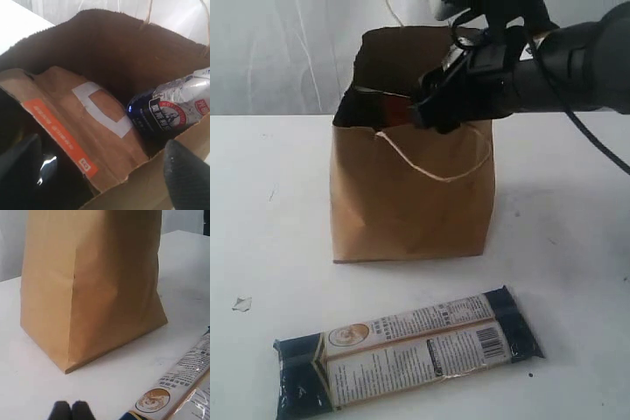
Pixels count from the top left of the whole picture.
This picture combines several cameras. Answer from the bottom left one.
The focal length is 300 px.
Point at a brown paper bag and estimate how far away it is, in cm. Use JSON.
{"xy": [92, 283], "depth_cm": 35.6}
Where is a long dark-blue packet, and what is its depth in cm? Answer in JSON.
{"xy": [202, 400], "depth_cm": 32.0}
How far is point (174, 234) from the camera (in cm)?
93.9
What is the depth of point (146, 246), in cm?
38.7
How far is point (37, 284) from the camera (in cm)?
39.1
